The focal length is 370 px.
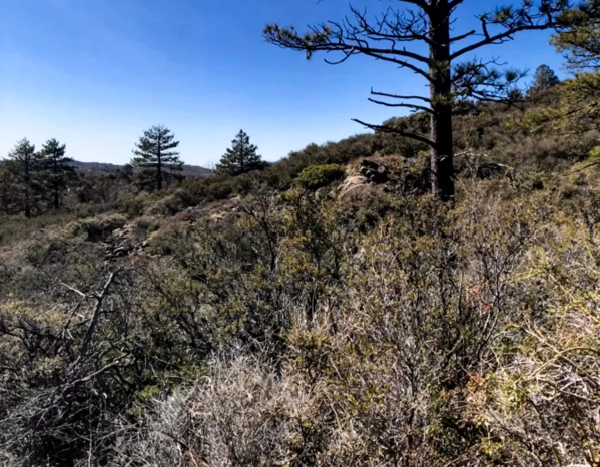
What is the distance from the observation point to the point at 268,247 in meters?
5.93

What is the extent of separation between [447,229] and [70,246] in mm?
19901

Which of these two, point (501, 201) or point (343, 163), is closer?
point (501, 201)

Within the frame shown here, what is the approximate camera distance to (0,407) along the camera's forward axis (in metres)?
3.69

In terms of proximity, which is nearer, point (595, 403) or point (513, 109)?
point (595, 403)

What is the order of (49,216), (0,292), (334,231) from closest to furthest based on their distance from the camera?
(334,231) → (0,292) → (49,216)

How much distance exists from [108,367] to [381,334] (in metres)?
3.04

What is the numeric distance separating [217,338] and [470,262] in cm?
302

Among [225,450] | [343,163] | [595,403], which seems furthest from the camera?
[343,163]

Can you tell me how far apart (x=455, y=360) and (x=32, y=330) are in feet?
16.1

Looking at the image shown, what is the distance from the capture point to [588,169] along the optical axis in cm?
1072

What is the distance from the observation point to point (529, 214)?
3.28m

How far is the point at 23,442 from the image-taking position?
10.9ft

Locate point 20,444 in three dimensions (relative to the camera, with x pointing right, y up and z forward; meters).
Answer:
(-2.46, -1.85, 3.28)

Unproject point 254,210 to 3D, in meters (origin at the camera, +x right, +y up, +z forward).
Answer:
(-0.75, 0.37, 6.09)

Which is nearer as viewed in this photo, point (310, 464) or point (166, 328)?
point (310, 464)

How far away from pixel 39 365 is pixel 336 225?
376 cm

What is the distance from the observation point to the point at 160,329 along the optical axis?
5.41 meters

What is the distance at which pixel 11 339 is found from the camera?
16.4ft

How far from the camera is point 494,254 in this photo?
303 cm

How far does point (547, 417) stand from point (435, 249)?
6.76ft

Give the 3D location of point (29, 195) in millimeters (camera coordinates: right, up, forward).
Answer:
(-24176, 3405, 33375)

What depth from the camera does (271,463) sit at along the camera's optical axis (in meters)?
2.27
